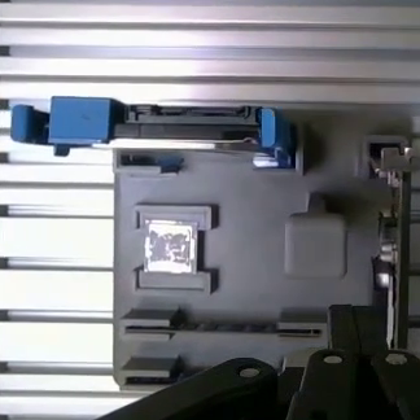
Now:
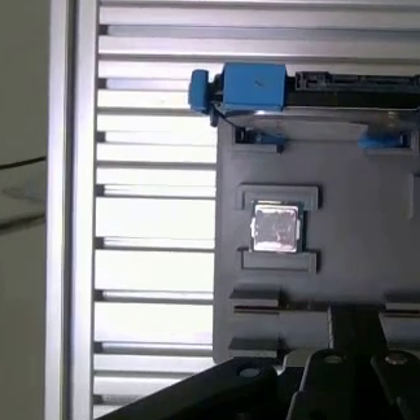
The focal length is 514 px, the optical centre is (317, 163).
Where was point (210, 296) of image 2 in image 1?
[110, 315]
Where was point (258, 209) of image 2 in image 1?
[152, 229]
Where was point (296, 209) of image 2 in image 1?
[190, 229]
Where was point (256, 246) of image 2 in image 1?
[150, 267]
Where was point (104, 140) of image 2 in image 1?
[5, 161]
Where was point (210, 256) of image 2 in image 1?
[110, 274]
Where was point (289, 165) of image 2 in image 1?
[184, 185]
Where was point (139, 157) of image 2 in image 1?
[39, 177]
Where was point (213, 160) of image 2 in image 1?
[111, 180]
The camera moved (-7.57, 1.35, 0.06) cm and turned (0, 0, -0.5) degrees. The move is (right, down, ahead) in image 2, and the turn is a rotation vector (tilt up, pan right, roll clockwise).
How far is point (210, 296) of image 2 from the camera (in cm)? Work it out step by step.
Match in image 1: (110, 315)
Lens distortion: small
Without the rotation = (110, 315) rotated by (0, 0, 0.5) degrees = (109, 313)
Parallax in x = 109 - 210 = -101 px
Pixels from centre = 109 - 317 = -208 px
Depth = (focal length * move right - pixels from centre * move ahead) / parallax = (514 * (-7.57) - (-208) * 0.06) / (-101) = (-3890.98 - (-12.48)) / (-101) = -3878.5 / (-101) = 38.4 cm
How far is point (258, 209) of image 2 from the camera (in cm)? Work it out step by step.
Match in image 1: (152, 229)
Lens distortion: small
Without the rotation = (152, 229) rotated by (0, 0, 0.5) degrees = (151, 228)
Parallax in x = 151 - 258 = -107 px
Pixels from centre = 151 - 317 = -166 px
Depth = (focal length * move right - pixels from centre * move ahead) / parallax = (514 * (-7.57) - (-166) * 0.06) / (-107) = (-3890.98 - (-9.96)) / (-107) = -3881.02 / (-107) = 36.3 cm
